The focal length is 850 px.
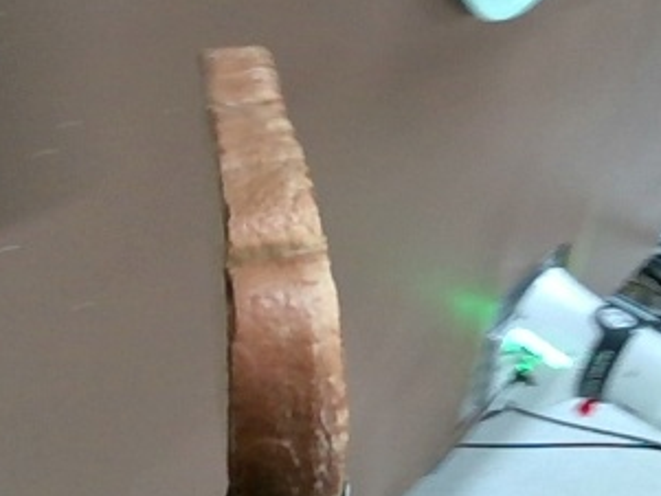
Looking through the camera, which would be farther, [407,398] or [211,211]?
[407,398]

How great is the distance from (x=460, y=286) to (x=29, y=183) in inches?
24.43

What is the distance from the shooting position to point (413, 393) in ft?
3.31

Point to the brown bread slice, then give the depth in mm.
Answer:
(279,321), 129 mm

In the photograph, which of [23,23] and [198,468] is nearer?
[23,23]

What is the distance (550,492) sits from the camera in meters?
1.18

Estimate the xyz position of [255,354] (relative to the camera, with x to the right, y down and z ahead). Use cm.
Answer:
(-1.1, 1.6, 12.8)

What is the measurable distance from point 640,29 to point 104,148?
820 millimetres

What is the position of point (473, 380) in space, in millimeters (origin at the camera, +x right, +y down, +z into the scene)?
(195, 180, 1174)

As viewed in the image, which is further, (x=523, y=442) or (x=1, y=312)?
(x=523, y=442)

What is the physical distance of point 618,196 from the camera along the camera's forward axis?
1337mm

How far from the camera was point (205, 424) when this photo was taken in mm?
668

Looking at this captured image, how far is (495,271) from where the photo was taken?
1.04 metres

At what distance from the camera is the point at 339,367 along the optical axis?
0.424ft

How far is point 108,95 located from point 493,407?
3.187 feet

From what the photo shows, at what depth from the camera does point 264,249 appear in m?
0.14

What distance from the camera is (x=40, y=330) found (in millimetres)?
481

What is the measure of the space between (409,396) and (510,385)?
12.46 inches
